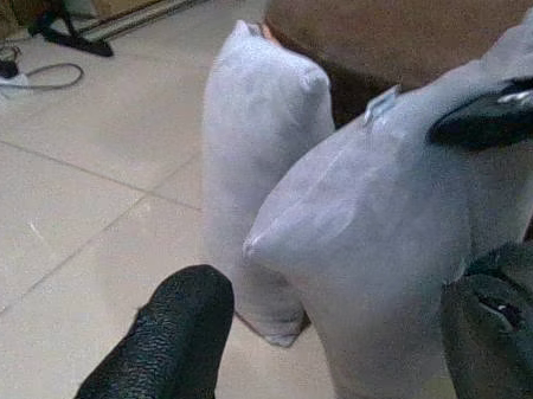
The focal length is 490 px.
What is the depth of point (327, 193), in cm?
30.5
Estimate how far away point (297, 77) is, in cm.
51.5
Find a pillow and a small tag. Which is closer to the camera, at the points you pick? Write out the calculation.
Pillow: at (267, 114), depth ≈ 54.7 cm
Small tag: at (381, 102), depth ≈ 30.2 cm
Depths: 30.2 < 54.7
Answer: small tag
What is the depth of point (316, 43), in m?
0.613
